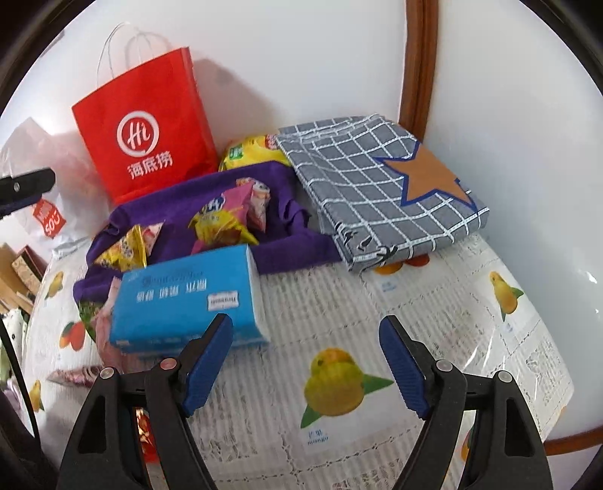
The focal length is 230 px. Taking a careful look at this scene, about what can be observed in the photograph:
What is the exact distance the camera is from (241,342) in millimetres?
190

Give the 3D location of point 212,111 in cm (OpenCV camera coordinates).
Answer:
(-19.3, -29.5, 37.8)

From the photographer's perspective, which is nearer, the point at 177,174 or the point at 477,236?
the point at 477,236

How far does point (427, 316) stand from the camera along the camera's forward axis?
0.216 m

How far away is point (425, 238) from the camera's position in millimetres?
254

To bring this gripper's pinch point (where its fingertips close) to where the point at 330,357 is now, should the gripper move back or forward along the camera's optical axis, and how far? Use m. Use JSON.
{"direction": "forward", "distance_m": 0.068}

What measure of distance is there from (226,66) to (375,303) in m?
0.478

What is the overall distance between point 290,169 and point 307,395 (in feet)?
1.087

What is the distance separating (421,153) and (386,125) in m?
0.090

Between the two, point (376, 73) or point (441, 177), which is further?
point (376, 73)

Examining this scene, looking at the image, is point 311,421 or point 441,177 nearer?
point 311,421

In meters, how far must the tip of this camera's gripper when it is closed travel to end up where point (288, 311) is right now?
0.106

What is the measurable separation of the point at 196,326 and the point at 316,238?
0.157 m

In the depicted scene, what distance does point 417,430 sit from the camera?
0.462ft

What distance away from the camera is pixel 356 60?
361mm

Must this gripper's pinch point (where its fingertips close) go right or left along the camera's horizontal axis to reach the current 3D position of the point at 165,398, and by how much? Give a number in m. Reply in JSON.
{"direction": "left", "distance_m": 0.044}

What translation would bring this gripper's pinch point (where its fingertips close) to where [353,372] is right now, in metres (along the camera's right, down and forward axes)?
(0.041, 0.067, 0.057)

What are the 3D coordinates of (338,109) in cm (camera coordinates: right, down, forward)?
(7.3, -33.6, 44.9)

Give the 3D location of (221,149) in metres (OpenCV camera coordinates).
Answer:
(-0.187, -0.233, 0.445)

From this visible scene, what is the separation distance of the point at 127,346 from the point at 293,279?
0.192 metres

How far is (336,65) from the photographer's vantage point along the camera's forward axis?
14.35 inches

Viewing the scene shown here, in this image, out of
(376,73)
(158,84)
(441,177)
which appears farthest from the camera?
(376,73)

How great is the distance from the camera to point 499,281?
0.231 meters

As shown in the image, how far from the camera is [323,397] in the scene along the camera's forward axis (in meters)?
0.173

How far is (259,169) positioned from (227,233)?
0.604 ft

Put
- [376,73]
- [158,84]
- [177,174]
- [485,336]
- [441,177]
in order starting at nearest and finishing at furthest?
[485,336] < [158,84] < [441,177] < [177,174] < [376,73]

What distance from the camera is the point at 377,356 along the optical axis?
0.638 feet
